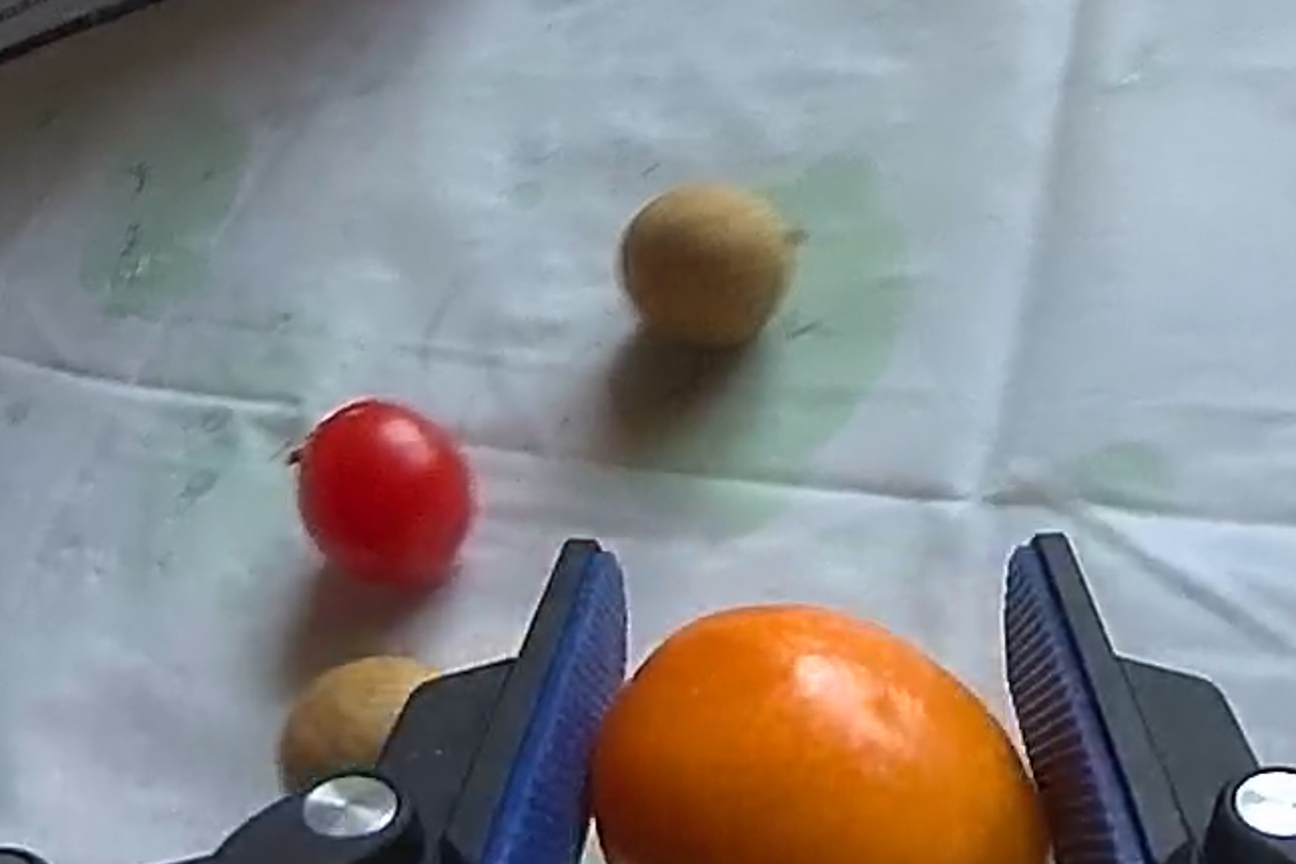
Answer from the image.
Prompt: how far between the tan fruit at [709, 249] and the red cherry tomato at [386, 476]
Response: 2 in

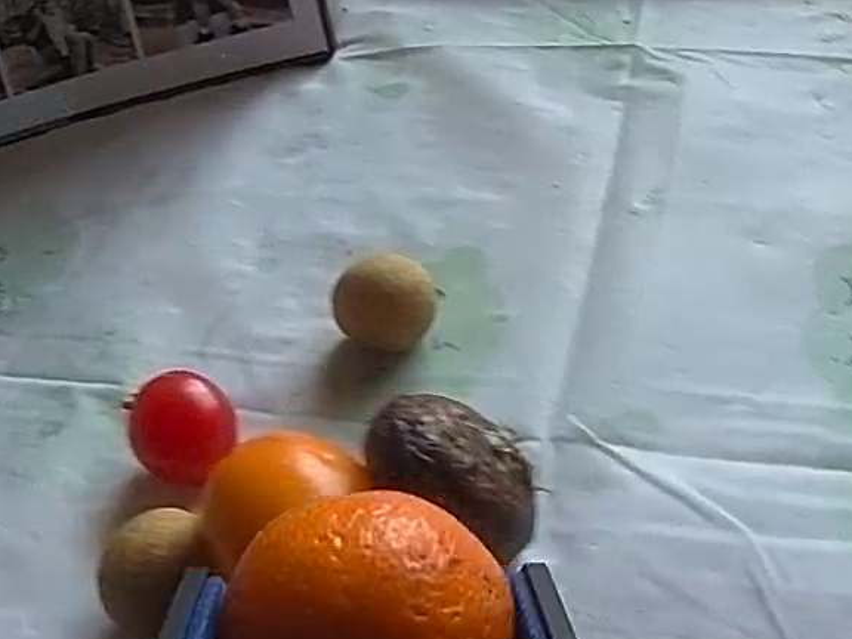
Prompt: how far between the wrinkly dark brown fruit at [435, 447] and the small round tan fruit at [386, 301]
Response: 3 in

